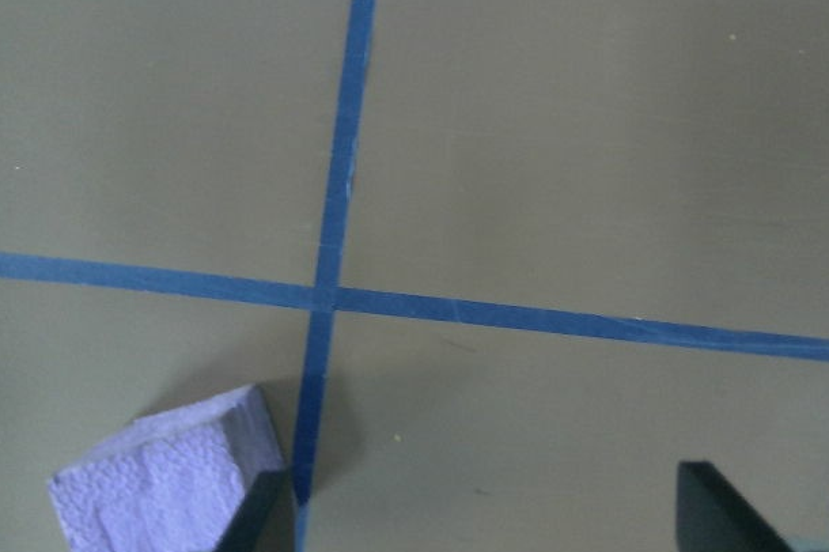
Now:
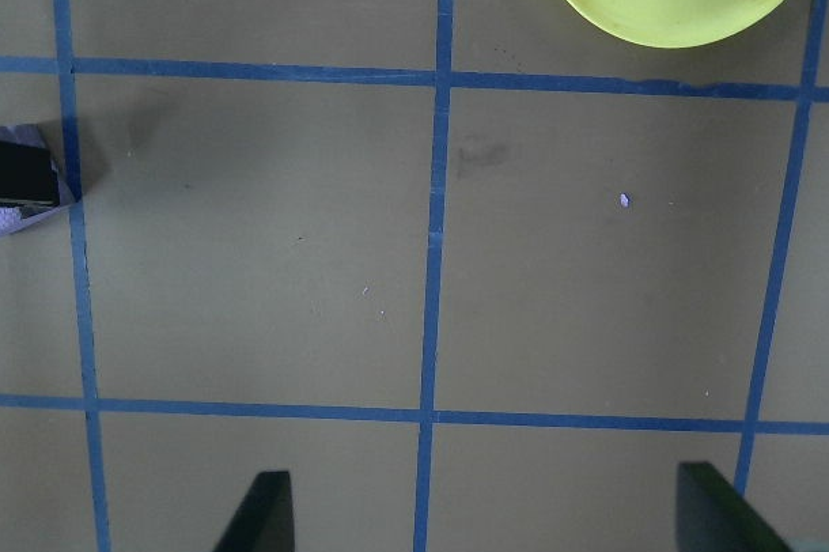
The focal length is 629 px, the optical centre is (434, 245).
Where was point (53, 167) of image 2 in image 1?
[275, 457]
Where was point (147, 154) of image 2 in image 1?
[426, 439]
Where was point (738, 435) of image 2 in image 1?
out of view
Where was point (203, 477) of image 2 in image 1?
out of view
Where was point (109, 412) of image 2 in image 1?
out of view
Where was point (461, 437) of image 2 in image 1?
out of view
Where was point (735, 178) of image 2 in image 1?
out of view
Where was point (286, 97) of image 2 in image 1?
[651, 368]
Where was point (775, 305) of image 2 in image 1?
out of view
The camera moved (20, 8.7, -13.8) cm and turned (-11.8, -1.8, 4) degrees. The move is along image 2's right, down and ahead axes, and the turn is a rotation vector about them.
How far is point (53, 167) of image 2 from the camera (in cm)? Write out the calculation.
Match in image 1: (275, 457)
Lens distortion: small
Without the rotation = (275, 457) rotated by (11.8, 1.8, -4) degrees = (313, 329)
Disparity in x = 313 - 53 = 260 px
Pixels from centre = 313 - 434 = -121 px
Depth = (focal length * move right - pixels from centre * move ahead) / disparity = (629 * 20 - (-121) * (-13.8)) / 260 = (12580 - 1669.8) / 260 = 10910.2 / 260 = 42.0 cm
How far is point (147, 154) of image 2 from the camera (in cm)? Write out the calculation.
Match in image 1: (426, 439)
Lens distortion: small
Without the rotation = (426, 439) rotated by (11.8, 1.8, -4) degrees = (454, 303)
Disparity in x = 454 - 147 = 307 px
Pixels from centre = 454 - 434 = 20 px
Depth = (focal length * move right - pixels from centre * move ahead) / disparity = (629 * 20 - 20 * (-13.8)) / 307 = (12580 - (-276)) / 307 = 12856 / 307 = 41.9 cm
